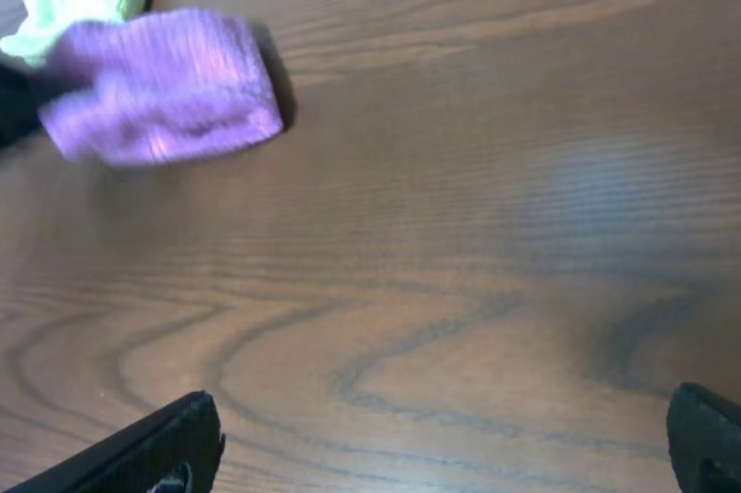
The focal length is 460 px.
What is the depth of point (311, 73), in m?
0.363
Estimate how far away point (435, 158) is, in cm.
28.8
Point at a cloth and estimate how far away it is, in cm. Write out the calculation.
Position in the image: (173, 101)
Endpoints: (55, 100), (266, 74)
Span in pixels = sqrt((266 - 55)^2 + (100 - 74)^2) = 213 px
Physical span ≈ 13.8 cm
Depth = focal length * physical span / span in pixels = 460 * 13.8 / 213 = 29.8 cm
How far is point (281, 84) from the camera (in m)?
0.371
